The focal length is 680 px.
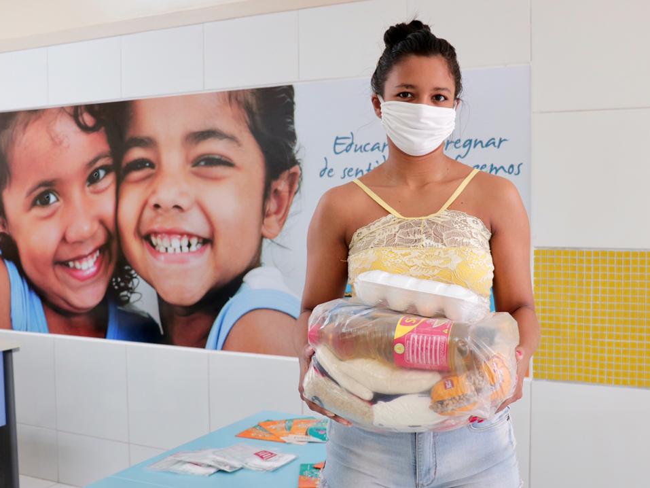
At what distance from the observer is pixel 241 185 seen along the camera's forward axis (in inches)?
130

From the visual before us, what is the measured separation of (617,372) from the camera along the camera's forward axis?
102 inches

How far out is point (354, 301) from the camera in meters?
1.17

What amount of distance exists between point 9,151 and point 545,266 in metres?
3.04

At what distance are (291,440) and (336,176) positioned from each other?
4.58 feet

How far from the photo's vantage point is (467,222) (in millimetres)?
1245

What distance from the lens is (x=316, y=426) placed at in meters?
2.13

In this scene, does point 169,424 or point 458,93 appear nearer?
point 458,93

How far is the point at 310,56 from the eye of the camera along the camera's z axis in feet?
10.2

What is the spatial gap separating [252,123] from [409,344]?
7.92ft

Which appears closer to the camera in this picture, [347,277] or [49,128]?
[347,277]

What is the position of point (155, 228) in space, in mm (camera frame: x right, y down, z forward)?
(-860, -78, 3518)

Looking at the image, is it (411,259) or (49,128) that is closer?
(411,259)

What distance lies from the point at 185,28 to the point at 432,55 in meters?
2.45

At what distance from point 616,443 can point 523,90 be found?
1436mm

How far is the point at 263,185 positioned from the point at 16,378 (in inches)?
80.1

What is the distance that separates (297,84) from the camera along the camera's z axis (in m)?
3.15

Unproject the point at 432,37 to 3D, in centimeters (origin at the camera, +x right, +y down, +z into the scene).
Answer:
(20, -39, 126)

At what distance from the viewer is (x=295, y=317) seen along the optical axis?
322 centimetres

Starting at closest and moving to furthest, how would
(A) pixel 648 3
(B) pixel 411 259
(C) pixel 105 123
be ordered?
(B) pixel 411 259 < (A) pixel 648 3 < (C) pixel 105 123

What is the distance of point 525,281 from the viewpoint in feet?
4.24

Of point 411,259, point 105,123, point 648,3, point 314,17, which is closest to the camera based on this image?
point 411,259

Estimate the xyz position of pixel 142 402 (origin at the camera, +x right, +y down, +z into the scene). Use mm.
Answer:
(-953, 829, 3628)
